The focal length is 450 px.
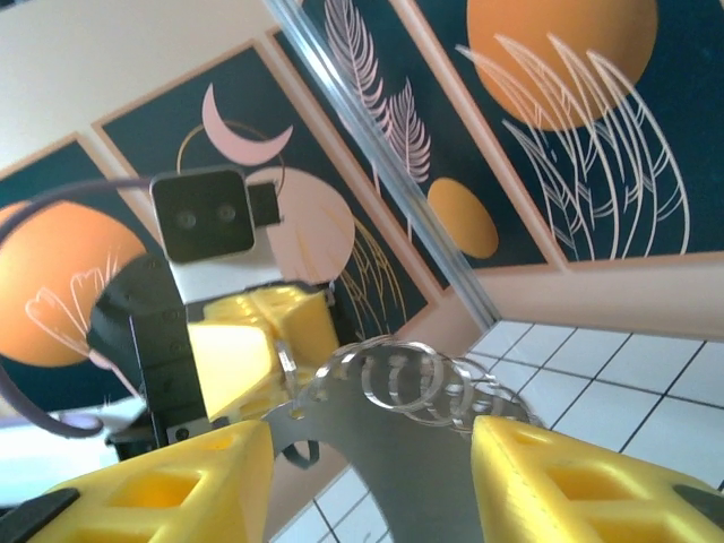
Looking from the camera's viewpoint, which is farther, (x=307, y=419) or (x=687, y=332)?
(x=687, y=332)

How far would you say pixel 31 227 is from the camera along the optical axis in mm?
690

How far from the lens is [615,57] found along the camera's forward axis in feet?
1.499

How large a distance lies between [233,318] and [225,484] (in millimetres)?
94

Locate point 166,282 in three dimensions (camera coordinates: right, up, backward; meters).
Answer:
(-0.123, -0.004, -0.280)

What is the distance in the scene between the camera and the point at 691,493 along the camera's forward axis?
61 mm

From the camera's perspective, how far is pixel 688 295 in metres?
0.566

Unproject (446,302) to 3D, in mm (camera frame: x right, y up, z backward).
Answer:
(181, -56, -956)

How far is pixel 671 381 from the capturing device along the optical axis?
53.2cm

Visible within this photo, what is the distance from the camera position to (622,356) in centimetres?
61.7

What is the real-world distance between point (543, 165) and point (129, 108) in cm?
66.8

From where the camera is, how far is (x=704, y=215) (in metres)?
0.487

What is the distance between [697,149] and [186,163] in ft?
2.394

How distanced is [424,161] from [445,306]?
1.019 feet

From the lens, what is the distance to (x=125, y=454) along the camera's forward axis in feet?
0.934

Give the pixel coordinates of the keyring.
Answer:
(434,391)

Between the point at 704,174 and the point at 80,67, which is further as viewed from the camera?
the point at 80,67

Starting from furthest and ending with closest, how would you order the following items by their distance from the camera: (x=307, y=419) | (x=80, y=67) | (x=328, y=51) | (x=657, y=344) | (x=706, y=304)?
(x=328, y=51)
(x=80, y=67)
(x=657, y=344)
(x=706, y=304)
(x=307, y=419)
